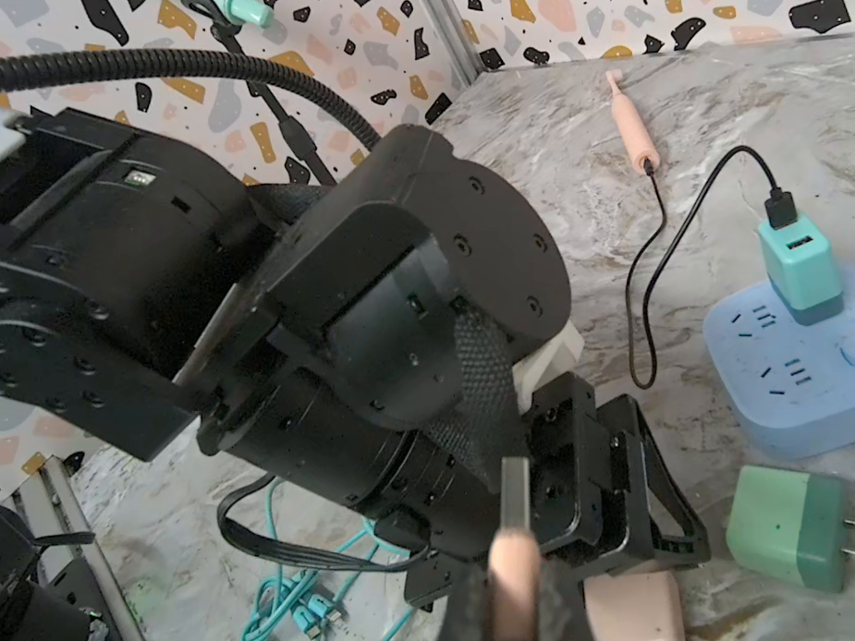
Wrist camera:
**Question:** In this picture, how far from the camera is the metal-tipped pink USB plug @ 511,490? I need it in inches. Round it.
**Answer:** 4 in

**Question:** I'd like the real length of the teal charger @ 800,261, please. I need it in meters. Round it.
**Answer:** 0.05 m

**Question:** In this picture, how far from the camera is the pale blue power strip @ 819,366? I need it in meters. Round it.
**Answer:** 0.32 m

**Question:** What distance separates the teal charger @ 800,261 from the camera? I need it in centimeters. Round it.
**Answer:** 32 cm

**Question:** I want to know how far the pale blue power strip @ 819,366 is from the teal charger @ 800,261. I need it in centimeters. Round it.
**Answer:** 5 cm

